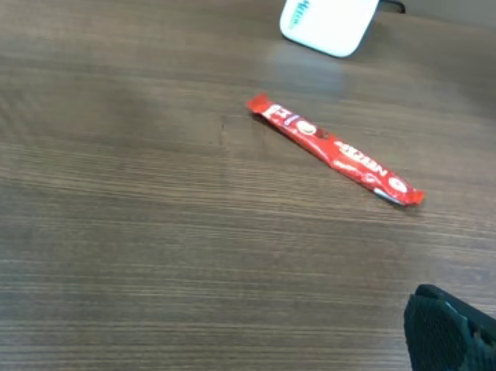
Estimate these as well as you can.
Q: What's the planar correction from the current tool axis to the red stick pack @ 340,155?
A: Right by 12.2 cm; down by 8.8 cm.
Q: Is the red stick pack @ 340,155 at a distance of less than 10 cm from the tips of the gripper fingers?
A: Nope.
